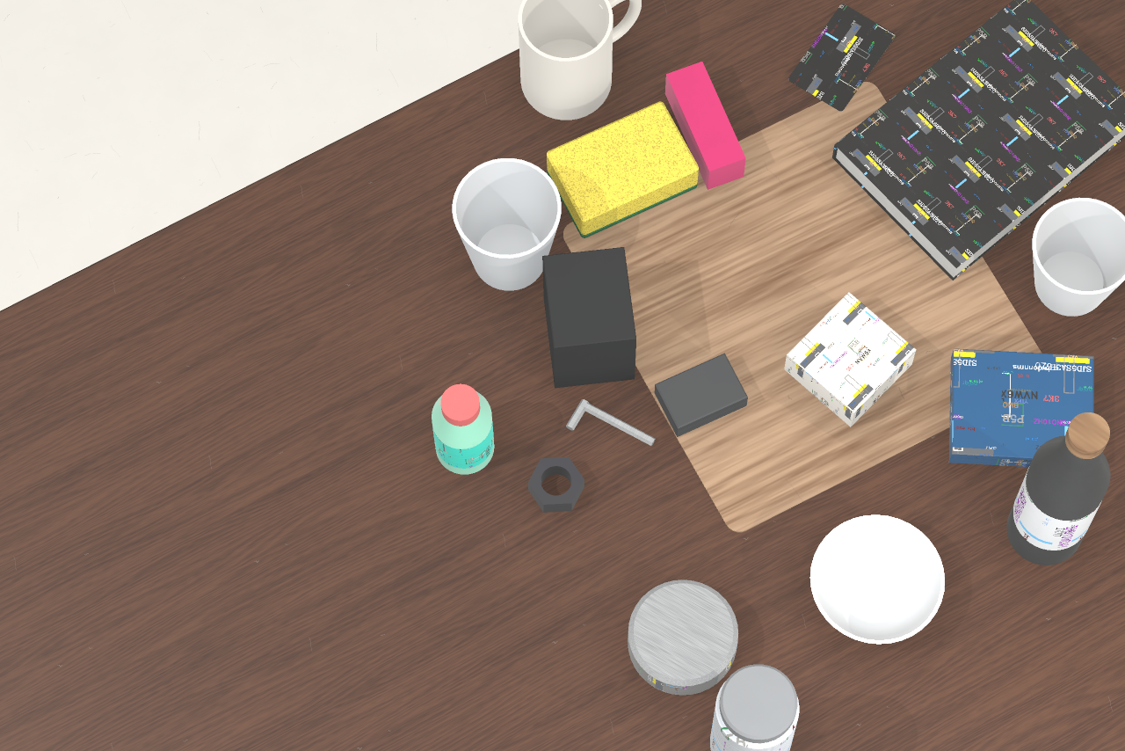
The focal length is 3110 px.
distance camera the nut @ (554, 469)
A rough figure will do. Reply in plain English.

Somewhere near 246 cm.

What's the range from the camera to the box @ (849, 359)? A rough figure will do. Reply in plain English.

Approximately 247 cm.

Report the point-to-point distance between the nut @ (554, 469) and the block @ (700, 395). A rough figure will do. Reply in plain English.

Just about 13 cm.

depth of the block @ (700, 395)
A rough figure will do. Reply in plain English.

Roughly 247 cm.

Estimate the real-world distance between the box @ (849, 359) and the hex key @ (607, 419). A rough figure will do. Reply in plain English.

About 20 cm, straight-line.

